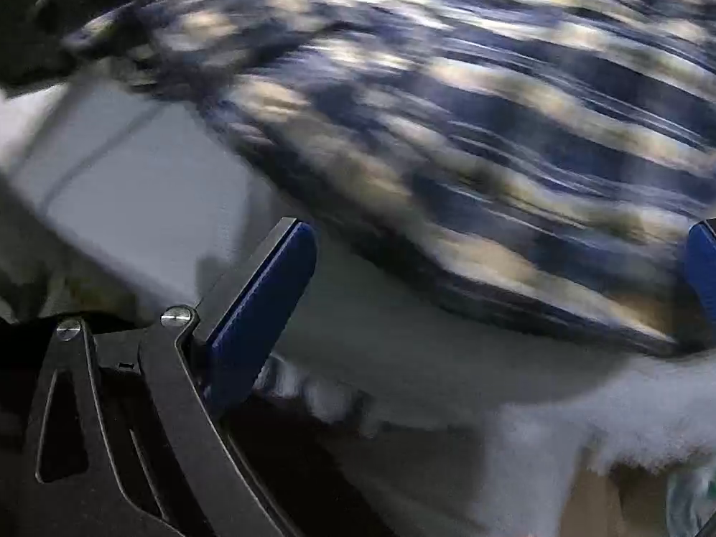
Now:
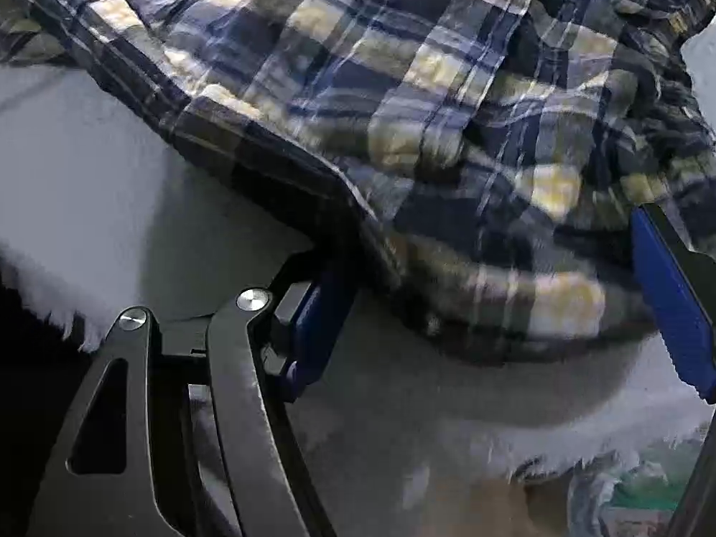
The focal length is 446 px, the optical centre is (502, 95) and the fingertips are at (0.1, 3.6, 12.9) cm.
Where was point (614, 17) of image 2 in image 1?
out of view
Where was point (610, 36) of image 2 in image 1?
out of view
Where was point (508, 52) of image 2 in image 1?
[706, 131]
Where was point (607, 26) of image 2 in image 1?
out of view
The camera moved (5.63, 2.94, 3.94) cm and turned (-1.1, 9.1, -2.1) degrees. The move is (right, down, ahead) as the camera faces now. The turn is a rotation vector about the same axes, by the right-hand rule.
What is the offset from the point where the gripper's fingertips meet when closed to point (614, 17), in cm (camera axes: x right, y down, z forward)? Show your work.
Match in image 1: out of view, so can't triangulate
Depth: about 16.9 cm
Right of the camera: about 4.4 cm
Down from the camera: about -3.1 cm
Offset = (right, down, depth) - fingertips = (4.4, -3.1, 16.9) - (0.1, 3.6, 12.9) = (4.3, -6.7, 4.0) cm
Between the fingers? no
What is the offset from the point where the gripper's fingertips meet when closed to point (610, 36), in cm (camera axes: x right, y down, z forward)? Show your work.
Match in image 1: out of view, so can't triangulate
Depth: about 15.9 cm
Right of the camera: about 4.0 cm
Down from the camera: about -2.2 cm
Offset = (right, down, depth) - fingertips = (4.0, -2.2, 15.9) - (0.1, 3.6, 12.9) = (3.9, -5.8, 3.0) cm
Between the fingers? no
